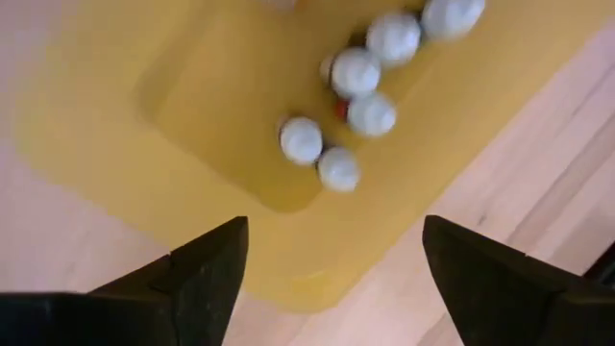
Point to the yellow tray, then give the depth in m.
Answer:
(126, 126), 0.162 m

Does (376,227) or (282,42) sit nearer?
(282,42)

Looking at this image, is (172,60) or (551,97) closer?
(172,60)

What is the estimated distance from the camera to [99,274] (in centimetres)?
18.2

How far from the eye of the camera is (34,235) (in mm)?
168

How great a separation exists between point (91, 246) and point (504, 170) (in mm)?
271

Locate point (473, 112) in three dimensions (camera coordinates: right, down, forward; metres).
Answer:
(0.106, -0.041, 0.201)

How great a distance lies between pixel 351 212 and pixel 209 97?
112 mm

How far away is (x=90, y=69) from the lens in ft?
0.494

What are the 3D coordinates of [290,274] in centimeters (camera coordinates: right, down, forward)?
(-1.3, 6.6, 20.9)

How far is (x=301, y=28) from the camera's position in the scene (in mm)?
164

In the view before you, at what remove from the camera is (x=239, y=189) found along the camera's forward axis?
0.184 meters

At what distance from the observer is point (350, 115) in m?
0.152

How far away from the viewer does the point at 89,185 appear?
16.6cm

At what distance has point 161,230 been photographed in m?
0.182

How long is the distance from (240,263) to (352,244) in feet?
0.419

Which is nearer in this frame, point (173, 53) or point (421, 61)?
point (173, 53)

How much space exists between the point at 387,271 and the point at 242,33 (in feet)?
0.597
